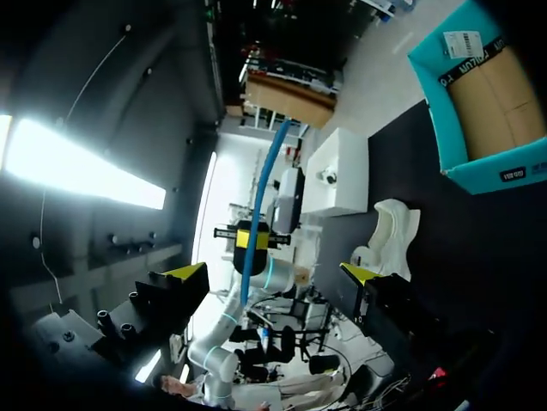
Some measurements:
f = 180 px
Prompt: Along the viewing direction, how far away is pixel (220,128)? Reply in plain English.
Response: The camera depth at pixel (220,128) is 4.93 m.

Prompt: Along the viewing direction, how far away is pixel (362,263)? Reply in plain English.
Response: The camera depth at pixel (362,263) is 0.37 m.

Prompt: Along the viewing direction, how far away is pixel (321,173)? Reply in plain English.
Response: The camera depth at pixel (321,173) is 0.89 m.

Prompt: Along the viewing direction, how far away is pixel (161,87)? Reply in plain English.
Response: The camera depth at pixel (161,87) is 2.41 m.

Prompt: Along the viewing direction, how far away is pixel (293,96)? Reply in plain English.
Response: The camera depth at pixel (293,96) is 2.89 m.

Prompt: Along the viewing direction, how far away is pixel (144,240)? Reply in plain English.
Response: The camera depth at pixel (144,240) is 3.14 m.

